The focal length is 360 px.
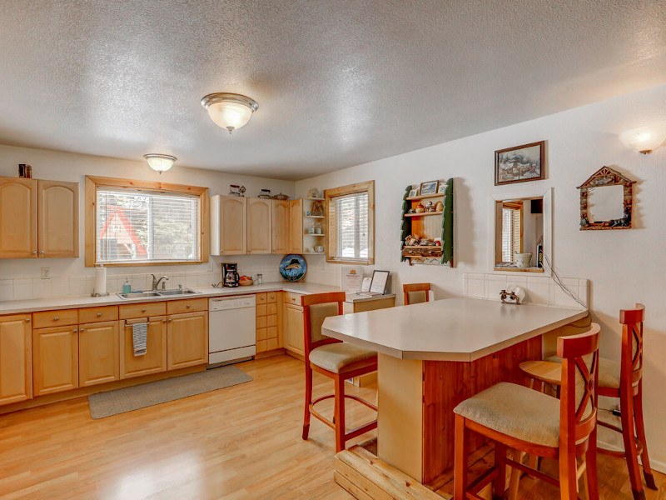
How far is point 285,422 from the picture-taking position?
2982 millimetres

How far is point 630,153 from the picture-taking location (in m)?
2.46

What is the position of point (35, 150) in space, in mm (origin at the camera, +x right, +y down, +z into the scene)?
(-3109, -1039, 3740)

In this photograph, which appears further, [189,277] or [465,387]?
[189,277]

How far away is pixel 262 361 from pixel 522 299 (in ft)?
10.3

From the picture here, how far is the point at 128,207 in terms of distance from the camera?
14.2 ft

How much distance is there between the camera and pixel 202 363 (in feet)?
13.9

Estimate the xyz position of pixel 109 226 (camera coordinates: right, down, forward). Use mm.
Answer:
(-2629, -279, 4211)

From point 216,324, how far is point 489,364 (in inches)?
124

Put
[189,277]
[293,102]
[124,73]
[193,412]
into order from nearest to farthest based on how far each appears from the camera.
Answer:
1. [124,73]
2. [293,102]
3. [193,412]
4. [189,277]

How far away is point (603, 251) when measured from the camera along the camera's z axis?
2588mm

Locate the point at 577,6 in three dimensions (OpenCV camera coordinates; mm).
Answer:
(1063, -1059, 1558)

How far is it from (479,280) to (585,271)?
85 centimetres

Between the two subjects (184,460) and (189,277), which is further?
(189,277)

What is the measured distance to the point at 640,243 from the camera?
95.4 inches

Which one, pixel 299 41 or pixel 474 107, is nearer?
pixel 299 41

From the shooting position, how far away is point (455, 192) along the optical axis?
3.53m

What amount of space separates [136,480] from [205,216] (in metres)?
3.23

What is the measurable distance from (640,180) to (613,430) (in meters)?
1.68

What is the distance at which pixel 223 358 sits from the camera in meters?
4.35

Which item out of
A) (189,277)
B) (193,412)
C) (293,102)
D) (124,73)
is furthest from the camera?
(189,277)

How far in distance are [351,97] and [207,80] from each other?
0.95 metres

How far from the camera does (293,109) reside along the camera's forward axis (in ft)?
8.92
